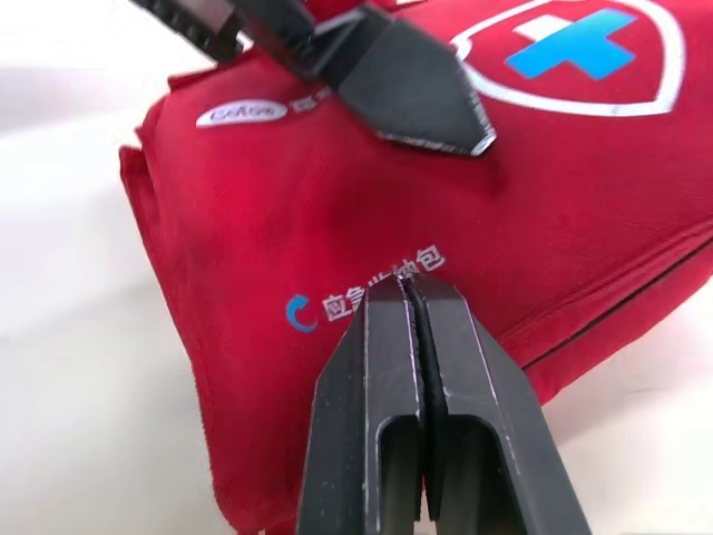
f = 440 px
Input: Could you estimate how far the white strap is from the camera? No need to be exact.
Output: I can't tell, because I don't see any white strap.
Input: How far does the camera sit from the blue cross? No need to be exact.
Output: That's 13 cm.
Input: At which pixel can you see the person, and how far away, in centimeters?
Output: This image doesn't seem to have a person in it.
